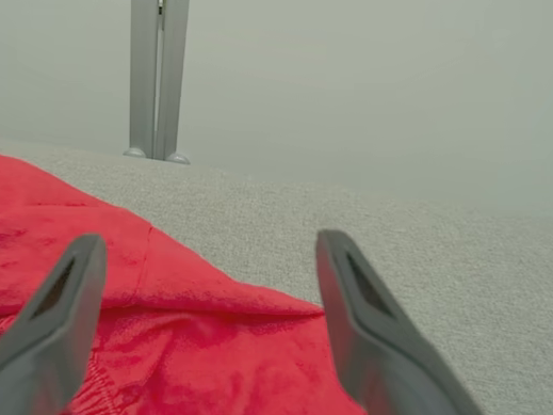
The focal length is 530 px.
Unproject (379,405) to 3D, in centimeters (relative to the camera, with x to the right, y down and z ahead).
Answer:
(1.5, 2.9, 7.9)

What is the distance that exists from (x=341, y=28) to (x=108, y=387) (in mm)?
622

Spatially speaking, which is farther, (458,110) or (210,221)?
(458,110)

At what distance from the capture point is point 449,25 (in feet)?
2.357

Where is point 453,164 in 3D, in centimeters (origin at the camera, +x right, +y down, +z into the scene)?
(25.5, -6.2, 81.7)

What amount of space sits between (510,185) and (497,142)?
7.5cm

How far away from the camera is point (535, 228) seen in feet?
1.690

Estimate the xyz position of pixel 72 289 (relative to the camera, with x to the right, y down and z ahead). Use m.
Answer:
(-0.036, 0.015, 0.090)

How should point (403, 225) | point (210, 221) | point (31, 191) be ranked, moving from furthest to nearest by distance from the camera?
point (403, 225) > point (210, 221) > point (31, 191)

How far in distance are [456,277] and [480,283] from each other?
1.7cm

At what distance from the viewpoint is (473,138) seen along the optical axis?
0.796m

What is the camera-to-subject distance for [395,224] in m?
0.458

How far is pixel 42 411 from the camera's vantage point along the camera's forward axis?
0.074 m

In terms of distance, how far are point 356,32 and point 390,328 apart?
690mm

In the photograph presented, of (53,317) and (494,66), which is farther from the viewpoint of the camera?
(494,66)

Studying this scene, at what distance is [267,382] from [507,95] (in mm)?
653

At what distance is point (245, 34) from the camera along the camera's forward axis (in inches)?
28.38

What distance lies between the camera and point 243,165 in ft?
2.685

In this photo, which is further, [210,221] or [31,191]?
[210,221]

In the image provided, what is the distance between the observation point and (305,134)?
0.794 m

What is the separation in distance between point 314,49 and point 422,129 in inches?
7.63

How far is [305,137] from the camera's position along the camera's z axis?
796 millimetres

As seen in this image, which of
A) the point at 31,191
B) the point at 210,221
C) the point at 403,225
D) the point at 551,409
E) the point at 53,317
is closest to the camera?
the point at 53,317
